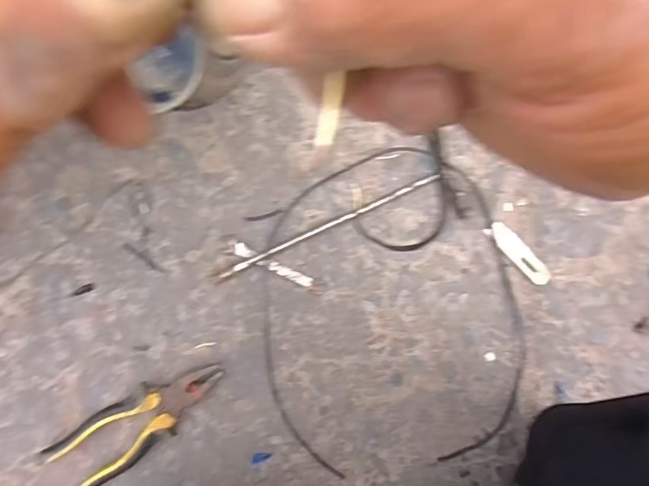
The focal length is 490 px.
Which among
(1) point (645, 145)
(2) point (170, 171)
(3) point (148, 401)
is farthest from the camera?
(2) point (170, 171)

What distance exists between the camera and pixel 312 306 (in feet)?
1.698

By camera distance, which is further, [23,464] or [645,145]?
[23,464]

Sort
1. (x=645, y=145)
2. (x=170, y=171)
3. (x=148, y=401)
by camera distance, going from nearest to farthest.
1. (x=645, y=145)
2. (x=148, y=401)
3. (x=170, y=171)

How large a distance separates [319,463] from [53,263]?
0.344m

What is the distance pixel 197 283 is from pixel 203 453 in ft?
0.566

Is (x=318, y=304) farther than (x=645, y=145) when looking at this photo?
Yes

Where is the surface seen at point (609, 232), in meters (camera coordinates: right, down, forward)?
(0.308, -0.012, 0.534)

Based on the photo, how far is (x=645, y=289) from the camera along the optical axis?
1.762 ft

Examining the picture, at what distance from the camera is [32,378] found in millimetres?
505

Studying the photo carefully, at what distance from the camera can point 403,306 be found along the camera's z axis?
1.724ft

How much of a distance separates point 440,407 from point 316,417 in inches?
5.08

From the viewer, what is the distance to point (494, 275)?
529 millimetres

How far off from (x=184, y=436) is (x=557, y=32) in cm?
52.2

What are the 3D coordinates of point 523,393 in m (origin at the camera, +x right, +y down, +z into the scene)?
(0.211, 0.160, 0.524)

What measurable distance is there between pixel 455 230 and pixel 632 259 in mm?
197

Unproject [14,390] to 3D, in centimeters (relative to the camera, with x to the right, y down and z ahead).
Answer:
(-31.5, 15.0, 50.2)

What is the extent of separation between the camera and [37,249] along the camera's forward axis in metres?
0.516

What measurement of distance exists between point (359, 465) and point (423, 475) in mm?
65

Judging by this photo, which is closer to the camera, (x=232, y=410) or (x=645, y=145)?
(x=645, y=145)

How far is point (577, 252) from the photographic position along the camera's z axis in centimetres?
53.7

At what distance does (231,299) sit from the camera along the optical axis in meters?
0.519

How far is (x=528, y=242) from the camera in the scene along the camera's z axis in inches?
21.30
